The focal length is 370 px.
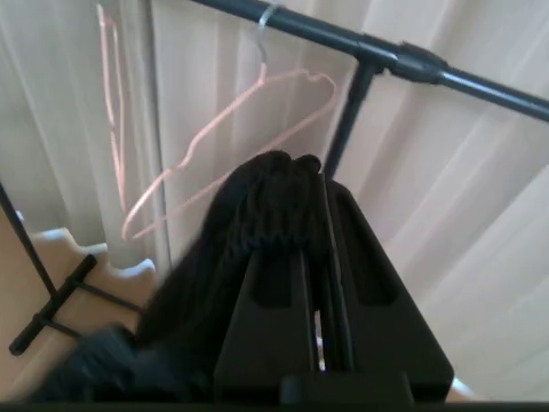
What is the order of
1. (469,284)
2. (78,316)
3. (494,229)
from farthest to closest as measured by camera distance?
(78,316), (469,284), (494,229)

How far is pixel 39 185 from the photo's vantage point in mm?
1340

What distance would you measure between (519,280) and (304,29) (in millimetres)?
825

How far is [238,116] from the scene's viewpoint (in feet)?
2.614

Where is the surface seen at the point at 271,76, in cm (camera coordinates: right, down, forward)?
(-0.6, -25.3, 72.6)

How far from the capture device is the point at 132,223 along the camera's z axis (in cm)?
127.2

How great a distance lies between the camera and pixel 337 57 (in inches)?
25.58

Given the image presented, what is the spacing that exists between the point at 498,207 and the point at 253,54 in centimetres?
57.3

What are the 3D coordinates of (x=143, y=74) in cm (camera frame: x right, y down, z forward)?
(-27.8, -27.8, 79.2)

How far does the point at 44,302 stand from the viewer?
53.05 inches

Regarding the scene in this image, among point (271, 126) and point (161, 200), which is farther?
point (161, 200)

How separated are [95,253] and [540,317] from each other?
1.516 metres

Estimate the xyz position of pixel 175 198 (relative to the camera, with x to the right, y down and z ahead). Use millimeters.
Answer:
(-281, -21, 1061)

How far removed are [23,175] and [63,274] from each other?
393mm

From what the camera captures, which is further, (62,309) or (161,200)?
(62,309)

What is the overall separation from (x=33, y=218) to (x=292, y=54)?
1.287 metres

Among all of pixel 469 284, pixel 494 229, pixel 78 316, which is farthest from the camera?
pixel 78 316

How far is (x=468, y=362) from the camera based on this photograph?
1.222 metres

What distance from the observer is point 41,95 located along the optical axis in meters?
0.968

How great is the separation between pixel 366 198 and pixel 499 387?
0.954 metres

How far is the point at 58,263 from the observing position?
1452 millimetres

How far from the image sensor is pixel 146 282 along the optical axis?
1460 millimetres

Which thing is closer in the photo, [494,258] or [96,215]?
[494,258]
